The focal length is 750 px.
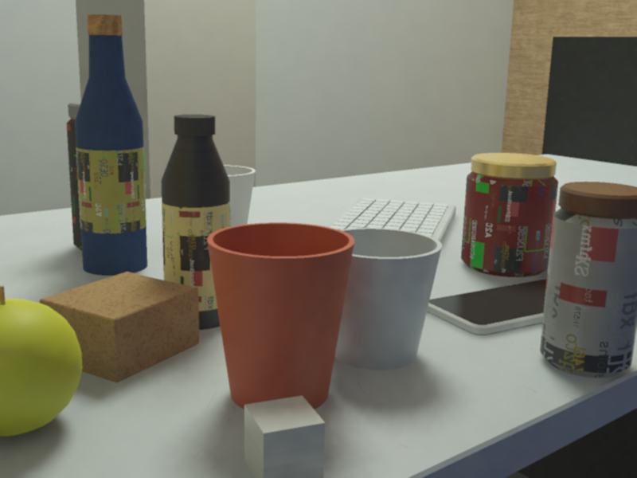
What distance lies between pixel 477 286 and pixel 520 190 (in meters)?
0.096

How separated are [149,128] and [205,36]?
0.320m

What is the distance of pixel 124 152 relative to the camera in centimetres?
67.1

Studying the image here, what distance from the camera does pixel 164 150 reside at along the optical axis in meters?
2.192

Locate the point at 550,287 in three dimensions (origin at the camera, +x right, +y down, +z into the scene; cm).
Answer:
(15.5, 3.2, 50.2)

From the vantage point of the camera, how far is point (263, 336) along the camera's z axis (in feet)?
1.365

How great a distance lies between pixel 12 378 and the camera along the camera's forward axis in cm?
37.4

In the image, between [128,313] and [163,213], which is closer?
[128,313]

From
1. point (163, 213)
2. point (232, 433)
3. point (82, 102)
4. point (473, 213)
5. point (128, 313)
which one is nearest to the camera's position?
point (232, 433)

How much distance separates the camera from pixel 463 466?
1.309 ft

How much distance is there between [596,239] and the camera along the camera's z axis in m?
0.470

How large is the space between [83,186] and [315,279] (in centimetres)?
35.0

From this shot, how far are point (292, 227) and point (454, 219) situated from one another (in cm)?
51.9

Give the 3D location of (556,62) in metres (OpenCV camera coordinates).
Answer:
(0.498, -0.368, 1.570)

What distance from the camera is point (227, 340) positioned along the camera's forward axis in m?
0.434

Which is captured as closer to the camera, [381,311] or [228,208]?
[381,311]

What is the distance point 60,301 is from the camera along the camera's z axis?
1.612 ft
